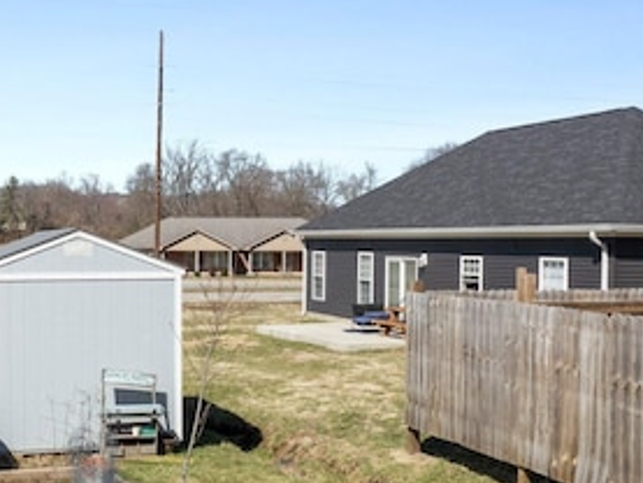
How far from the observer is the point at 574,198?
81.4 ft

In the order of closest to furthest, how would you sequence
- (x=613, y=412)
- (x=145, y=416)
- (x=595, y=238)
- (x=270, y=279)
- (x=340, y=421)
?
(x=613, y=412) → (x=145, y=416) → (x=340, y=421) → (x=595, y=238) → (x=270, y=279)

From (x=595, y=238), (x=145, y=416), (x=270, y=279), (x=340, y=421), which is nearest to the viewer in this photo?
(x=145, y=416)

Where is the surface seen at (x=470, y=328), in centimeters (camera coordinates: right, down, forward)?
(166, 101, 1162)

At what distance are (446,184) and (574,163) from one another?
426 centimetres

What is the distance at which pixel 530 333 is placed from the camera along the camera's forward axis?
1063 cm

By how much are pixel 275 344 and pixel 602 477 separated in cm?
1479

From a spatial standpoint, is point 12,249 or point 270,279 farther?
point 270,279

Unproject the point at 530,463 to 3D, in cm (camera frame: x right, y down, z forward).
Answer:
(210, 227, 1040)

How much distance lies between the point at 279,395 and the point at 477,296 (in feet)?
12.6

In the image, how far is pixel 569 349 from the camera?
32.9 ft

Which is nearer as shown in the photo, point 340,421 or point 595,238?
point 340,421

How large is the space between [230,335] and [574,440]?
54.7 ft

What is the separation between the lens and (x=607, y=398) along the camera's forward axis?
9.51 m

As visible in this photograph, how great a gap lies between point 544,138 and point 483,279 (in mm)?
6143

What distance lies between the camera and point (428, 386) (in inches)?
482

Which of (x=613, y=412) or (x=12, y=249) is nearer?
(x=613, y=412)

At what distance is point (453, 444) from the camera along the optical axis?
12.8m

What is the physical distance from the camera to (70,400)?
11.5m

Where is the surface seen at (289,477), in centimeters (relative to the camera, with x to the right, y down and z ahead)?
(-38, 277, 1155)

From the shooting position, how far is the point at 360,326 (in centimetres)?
2695

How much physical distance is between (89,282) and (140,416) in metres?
1.75

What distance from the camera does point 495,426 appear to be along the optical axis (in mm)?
11022
